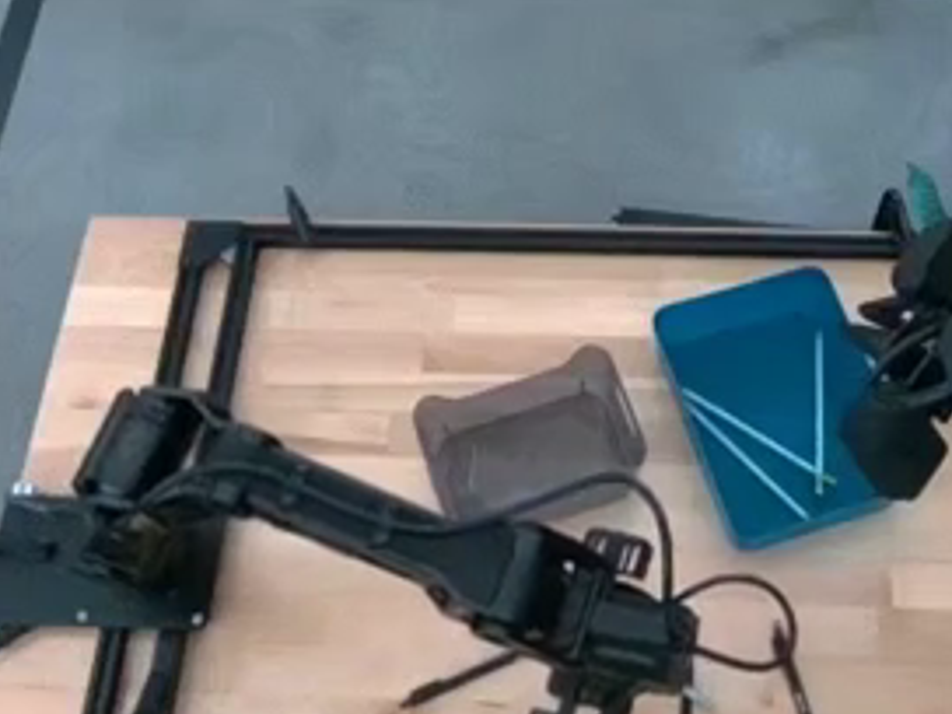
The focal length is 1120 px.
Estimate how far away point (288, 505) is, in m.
0.67
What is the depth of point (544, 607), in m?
0.71
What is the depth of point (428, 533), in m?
0.70
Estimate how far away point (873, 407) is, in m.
0.59
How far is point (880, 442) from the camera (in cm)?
58.6
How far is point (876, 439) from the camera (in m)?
0.59
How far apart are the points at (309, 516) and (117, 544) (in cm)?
30.6
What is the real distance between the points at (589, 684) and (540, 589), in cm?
19.1
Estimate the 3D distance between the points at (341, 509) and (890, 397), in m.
0.33
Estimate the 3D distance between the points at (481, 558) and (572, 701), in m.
0.21
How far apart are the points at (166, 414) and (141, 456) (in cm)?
3.1
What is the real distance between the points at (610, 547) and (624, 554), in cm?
1.3
